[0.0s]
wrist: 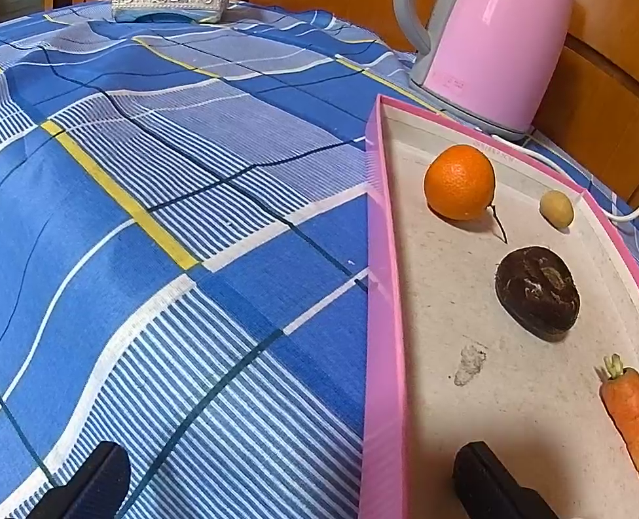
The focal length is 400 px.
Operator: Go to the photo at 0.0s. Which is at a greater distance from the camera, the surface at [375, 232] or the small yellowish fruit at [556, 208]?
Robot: That's the small yellowish fruit at [556, 208].
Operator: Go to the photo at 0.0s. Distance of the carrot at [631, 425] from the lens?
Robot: Looks like 13.0 centimeters.
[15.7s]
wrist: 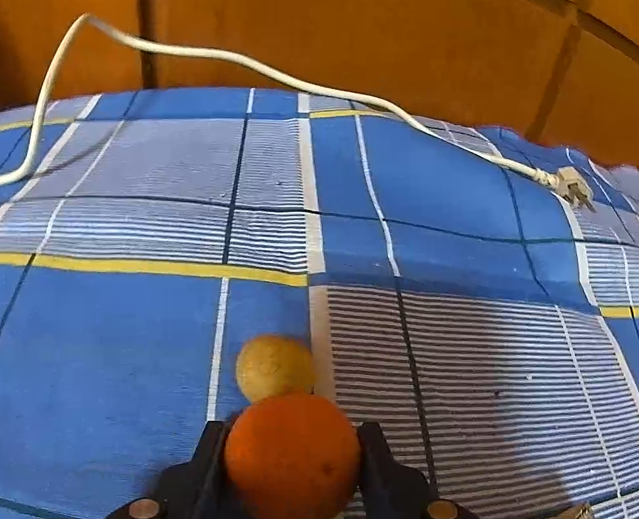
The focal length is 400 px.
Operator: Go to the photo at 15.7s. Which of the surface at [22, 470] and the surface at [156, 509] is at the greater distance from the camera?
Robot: the surface at [22, 470]
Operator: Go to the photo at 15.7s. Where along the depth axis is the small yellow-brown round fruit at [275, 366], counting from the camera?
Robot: The camera is 12.0 centimeters from the small yellow-brown round fruit at [275, 366].
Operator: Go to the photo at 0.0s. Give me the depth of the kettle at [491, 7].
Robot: About 30.5 centimeters.
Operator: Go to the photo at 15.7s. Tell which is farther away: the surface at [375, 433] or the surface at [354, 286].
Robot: The surface at [354, 286] is deeper.
